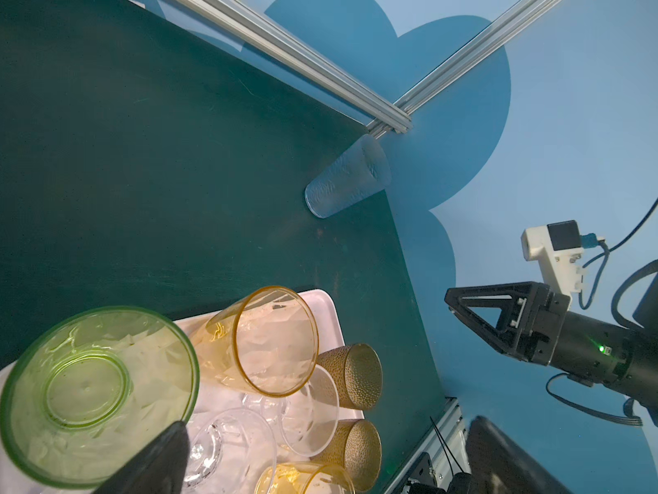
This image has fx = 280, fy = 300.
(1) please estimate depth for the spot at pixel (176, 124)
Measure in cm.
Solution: The spot at pixel (176, 124) sits about 36.0 cm away.
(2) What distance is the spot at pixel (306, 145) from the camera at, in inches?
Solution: Depth: 21.3 in.
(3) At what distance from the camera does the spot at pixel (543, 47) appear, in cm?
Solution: Close to 57.8 cm.
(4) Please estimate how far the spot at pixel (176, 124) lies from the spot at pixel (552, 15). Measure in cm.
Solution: Roughly 72.1 cm.
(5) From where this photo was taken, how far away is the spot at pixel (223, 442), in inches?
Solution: It's roughly 11.3 in from the lens.
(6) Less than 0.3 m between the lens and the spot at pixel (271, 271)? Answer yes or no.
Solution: No
